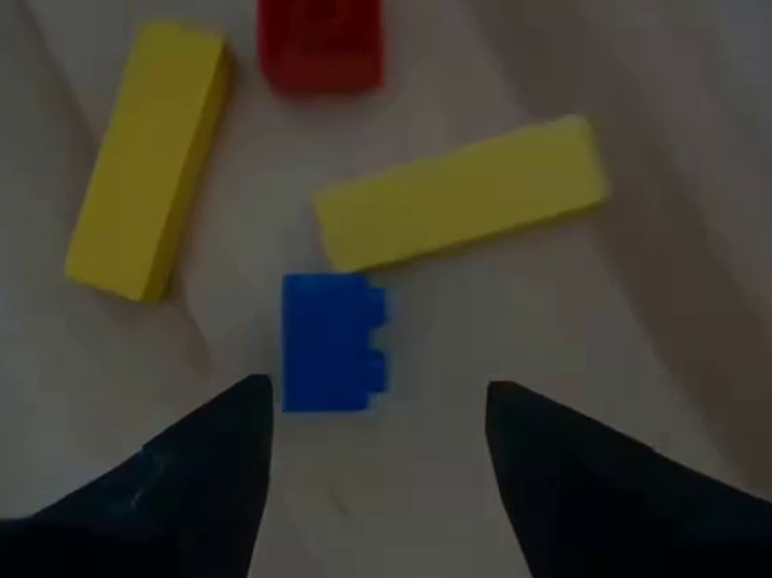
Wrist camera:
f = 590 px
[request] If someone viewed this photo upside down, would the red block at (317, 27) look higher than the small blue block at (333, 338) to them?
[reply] No.
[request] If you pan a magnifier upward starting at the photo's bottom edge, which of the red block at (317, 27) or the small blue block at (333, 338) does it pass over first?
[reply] The small blue block.
